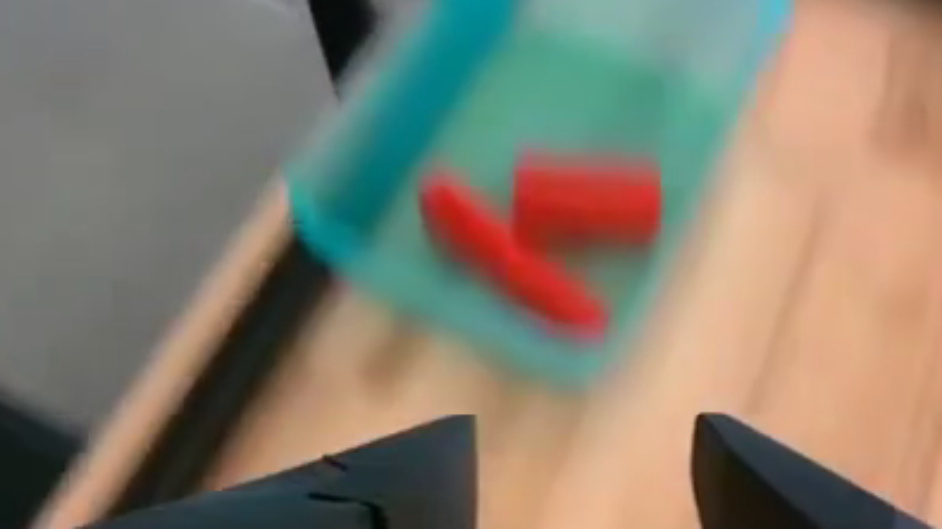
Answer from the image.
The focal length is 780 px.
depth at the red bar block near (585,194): 30 cm
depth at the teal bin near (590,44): 36 cm
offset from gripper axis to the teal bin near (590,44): 2 cm to the right / 5 cm up
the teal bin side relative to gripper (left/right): right
